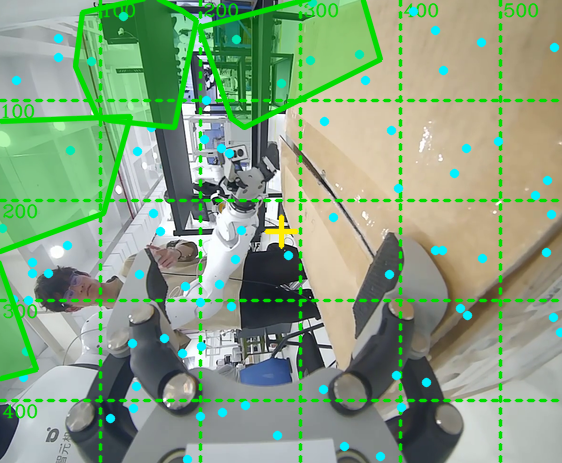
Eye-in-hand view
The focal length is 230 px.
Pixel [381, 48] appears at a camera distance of 108 mm.
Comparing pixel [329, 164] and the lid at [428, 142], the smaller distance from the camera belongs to the lid at [428, 142].
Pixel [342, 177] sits 157 mm from the camera.
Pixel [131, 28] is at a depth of 2592 mm.
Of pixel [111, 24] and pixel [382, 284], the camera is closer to pixel [382, 284].
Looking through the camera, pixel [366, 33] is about 119 mm away.
